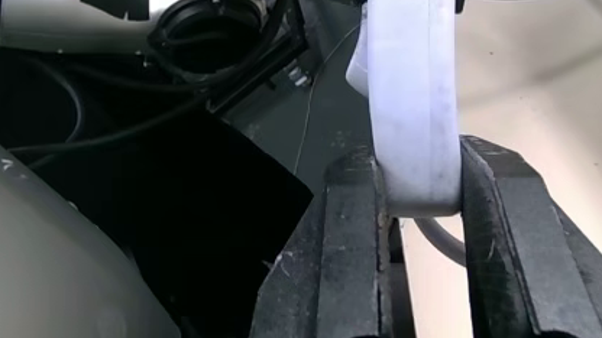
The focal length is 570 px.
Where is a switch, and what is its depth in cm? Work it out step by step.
Position in the image: (414, 36)
Endpoints: (366, 43), (454, 44)
Span in pixels = sqrt((454 - 366)^2 + (44 - 43)^2) = 88 px
Actual span ≈ 1.4 cm
Depth = focal length * actual span / span in pixels = 570 * 1.4 / 88 = 9.1 cm
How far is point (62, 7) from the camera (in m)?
0.30
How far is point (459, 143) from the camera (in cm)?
9.0
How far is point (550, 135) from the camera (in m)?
0.27
